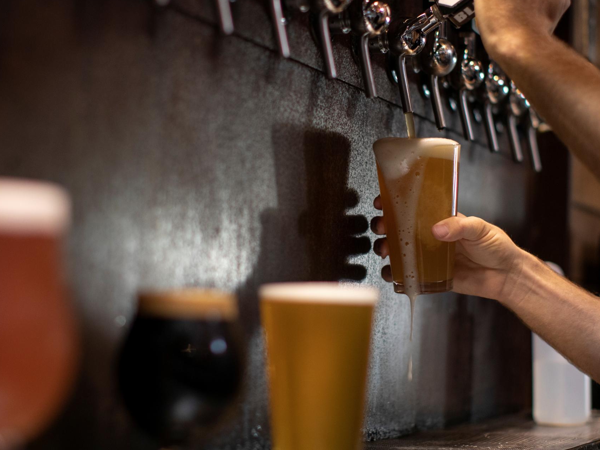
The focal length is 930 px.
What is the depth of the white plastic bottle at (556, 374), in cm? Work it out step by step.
Endpoints: (538, 335), (539, 424)
Physical size ~ 18.3 cm
Apparent size = sqrt((539 - 538)**2 + (424 - 335)**2) = 89 px
Depth = focal length * physical size / apparent size = 930 * 18.3 / 89 = 191.2 cm
